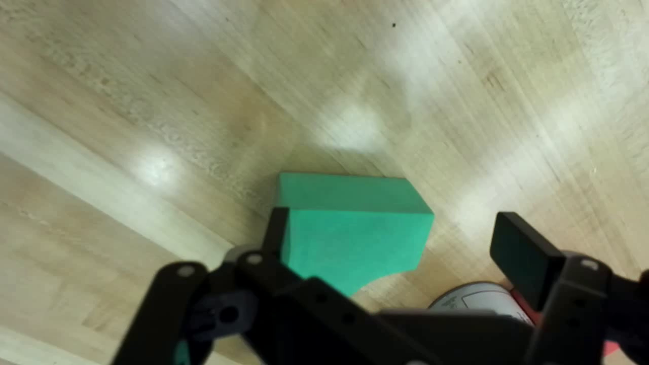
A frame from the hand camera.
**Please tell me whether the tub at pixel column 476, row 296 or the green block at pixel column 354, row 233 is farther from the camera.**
tub

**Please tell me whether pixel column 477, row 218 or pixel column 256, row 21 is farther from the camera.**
pixel column 477, row 218

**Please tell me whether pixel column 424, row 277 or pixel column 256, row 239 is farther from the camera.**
pixel column 424, row 277

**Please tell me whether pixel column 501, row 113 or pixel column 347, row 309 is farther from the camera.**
pixel column 501, row 113

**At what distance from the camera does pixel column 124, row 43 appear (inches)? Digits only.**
6.2

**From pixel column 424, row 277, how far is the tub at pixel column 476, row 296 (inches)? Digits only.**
1.6

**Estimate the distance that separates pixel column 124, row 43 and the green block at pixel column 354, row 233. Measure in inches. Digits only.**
5.1

